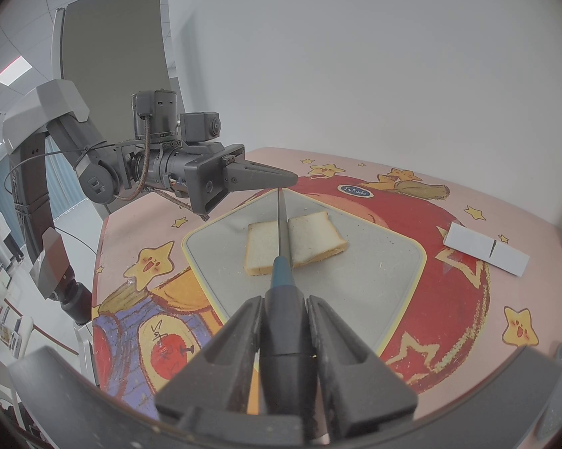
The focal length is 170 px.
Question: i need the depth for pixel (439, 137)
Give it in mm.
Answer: The camera is 245 mm from pixel (439, 137).

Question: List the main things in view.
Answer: Robot arm, gripper, knife, bread slices, cutting board, patterned tablecloth, white rectangular object, wall

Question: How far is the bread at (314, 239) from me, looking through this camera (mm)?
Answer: About 188 mm.

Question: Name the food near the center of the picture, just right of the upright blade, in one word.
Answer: Bread

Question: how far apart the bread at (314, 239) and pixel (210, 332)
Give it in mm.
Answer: Around 136 mm.

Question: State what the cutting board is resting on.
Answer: The cutting board is on a table covered with a colorful cartoon print.

